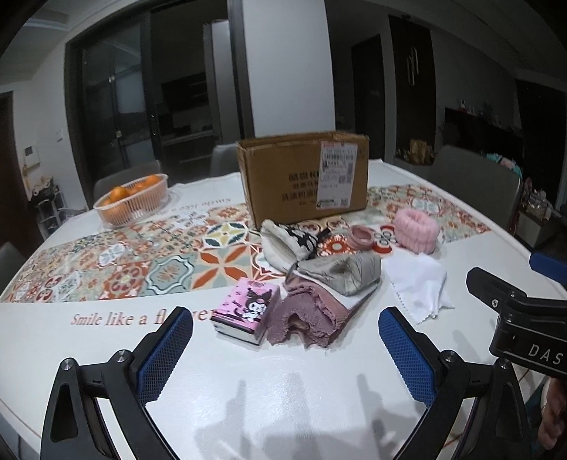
Operator: Has the white table near (288, 381) got more than 80 millimeters of space between it and the camera?
Robot: yes
Operator: What's the distance from my viewpoint to the pale basket near (132, 211)?
Robot: 506 millimeters
Operator: Depth comparison between the brown cardboard box near (280, 177) and the pink tissue pack near (247, 310): which is farther?
Robot: the brown cardboard box
Operator: Does the mauve knit near (306, 318) sit beyond the 330 millimeters mark from the camera?
Robot: no
Operator: Which is closer to the camera if you compare the point at (334, 73) and the point at (117, 333)?
Robot: the point at (117, 333)
Operator: Could you tell me how far apart the brown cardboard box near (280, 177) and the pink tissue pack near (247, 310) really are?
Robot: 230 millimeters
